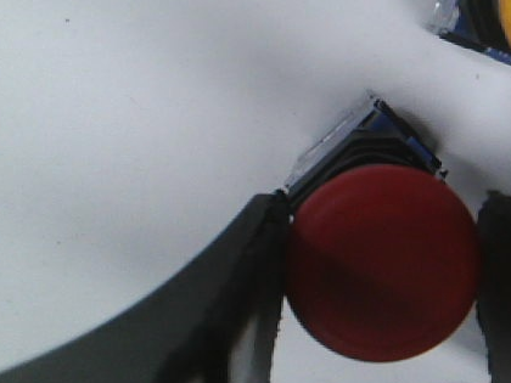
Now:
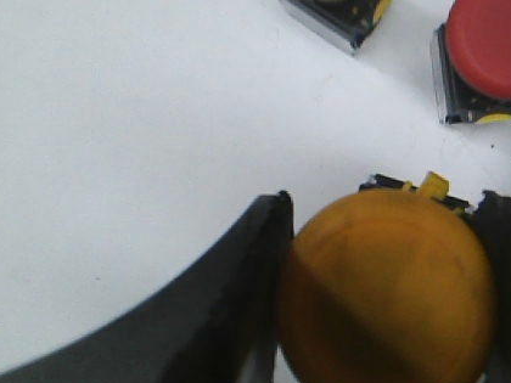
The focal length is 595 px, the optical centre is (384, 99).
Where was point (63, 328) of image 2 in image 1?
[29, 82]
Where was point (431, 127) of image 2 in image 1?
out of view
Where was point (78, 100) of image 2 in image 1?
out of view
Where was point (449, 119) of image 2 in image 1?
out of view
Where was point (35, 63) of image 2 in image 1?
out of view
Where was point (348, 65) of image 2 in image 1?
out of view
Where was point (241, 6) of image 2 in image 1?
out of view
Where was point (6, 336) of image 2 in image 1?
out of view
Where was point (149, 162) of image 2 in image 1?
out of view
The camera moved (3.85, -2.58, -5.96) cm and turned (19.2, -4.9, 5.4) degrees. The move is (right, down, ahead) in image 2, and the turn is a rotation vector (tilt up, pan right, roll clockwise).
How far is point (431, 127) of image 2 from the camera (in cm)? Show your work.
Match in image 1: out of view, so can't triangulate
Depth by eye ≈ 24.4 cm
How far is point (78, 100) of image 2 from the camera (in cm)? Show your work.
Match in image 1: out of view, so can't triangulate
Depth by eye ≈ 24.2 cm
